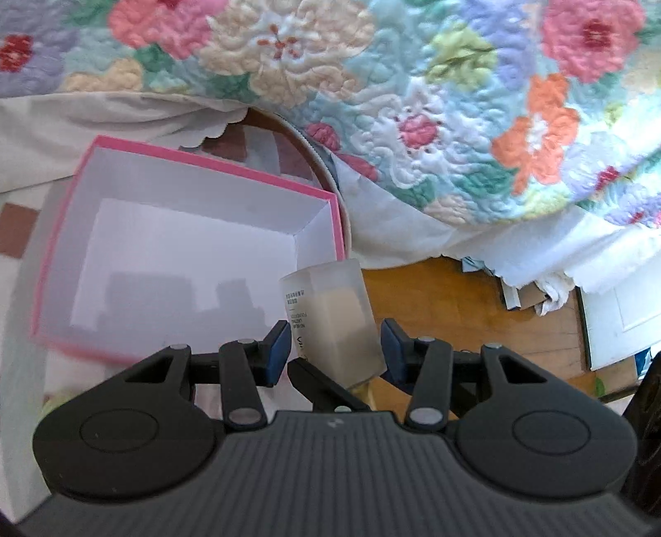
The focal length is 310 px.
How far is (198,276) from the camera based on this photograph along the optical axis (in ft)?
1.076

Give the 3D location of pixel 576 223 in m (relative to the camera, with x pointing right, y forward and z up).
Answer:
(0.442, 0.432, 0.061)

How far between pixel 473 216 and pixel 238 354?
1.147 ft

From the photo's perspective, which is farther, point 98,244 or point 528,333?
point 528,333

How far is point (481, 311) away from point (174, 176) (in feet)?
2.164

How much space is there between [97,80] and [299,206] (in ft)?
0.958

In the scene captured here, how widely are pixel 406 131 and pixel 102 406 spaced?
310mm

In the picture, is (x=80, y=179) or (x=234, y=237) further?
(x=234, y=237)

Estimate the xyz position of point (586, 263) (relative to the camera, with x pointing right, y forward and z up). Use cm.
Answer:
(54.3, 49.8, -1.5)

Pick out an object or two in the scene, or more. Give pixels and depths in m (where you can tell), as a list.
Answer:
- checked rug (17,231)
- white bed skirt (434,231): 0.403 m
- frosted bottle (333,320): 0.130 m
- pink box (58,231)

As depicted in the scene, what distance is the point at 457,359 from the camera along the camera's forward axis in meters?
0.088

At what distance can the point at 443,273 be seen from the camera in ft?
2.020

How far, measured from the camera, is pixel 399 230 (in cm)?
40.3

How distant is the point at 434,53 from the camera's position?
20.8 cm

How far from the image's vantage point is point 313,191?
13.55 inches

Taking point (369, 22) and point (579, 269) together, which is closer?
point (369, 22)

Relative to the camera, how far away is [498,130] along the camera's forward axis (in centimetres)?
24.9

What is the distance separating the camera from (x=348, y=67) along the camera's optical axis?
227 mm
